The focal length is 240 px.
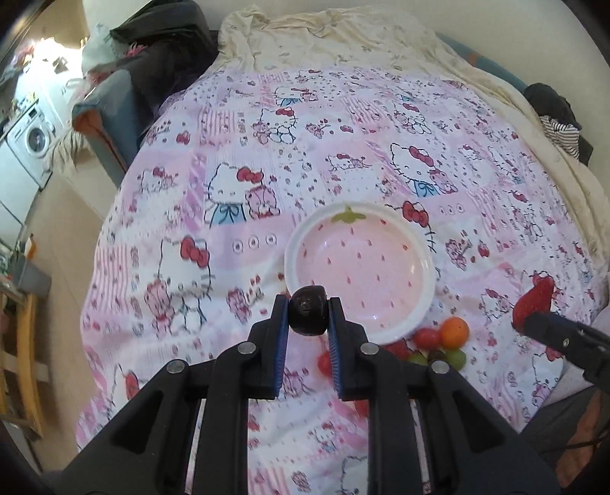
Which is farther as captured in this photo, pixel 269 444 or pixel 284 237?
pixel 284 237

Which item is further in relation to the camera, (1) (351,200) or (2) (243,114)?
(2) (243,114)

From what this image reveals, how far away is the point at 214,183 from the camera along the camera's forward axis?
348 millimetres

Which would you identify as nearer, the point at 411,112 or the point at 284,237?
the point at 284,237

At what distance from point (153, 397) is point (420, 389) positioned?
0.088 meters

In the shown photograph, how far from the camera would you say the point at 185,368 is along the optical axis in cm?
6.7

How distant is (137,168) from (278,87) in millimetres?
447

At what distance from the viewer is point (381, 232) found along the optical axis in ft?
1.093

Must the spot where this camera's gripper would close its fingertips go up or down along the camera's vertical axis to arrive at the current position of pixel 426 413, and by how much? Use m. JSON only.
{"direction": "down", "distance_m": 0.019}

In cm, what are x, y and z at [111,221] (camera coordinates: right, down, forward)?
(-30.4, -3.5, 27.2)

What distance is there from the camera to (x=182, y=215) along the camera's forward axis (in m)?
0.297

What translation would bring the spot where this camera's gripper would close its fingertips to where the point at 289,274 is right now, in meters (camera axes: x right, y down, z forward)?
(-0.020, 0.001, 0.145)

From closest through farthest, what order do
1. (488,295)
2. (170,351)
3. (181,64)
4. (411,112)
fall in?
(170,351) < (488,295) < (411,112) < (181,64)

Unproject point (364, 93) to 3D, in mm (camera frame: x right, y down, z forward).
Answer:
(153, -402, 519)

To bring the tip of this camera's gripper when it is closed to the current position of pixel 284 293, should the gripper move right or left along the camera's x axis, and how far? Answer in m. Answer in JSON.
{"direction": "left", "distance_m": 0.027}

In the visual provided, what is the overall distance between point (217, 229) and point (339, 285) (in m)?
0.177

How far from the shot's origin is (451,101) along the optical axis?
0.572m

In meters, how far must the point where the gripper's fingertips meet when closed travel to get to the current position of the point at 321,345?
0.147

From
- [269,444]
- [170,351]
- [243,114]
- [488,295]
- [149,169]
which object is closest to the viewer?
[269,444]

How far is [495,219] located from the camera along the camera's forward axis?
0.331m

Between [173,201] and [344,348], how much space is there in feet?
1.069

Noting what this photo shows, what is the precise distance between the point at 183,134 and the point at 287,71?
52.3 cm

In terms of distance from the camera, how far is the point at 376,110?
47.4cm

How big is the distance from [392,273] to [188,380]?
0.293 m

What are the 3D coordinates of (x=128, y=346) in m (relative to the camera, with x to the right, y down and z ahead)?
(-0.223, 0.127, 0.209)

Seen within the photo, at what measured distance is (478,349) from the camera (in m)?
0.233

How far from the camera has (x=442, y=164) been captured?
396 mm
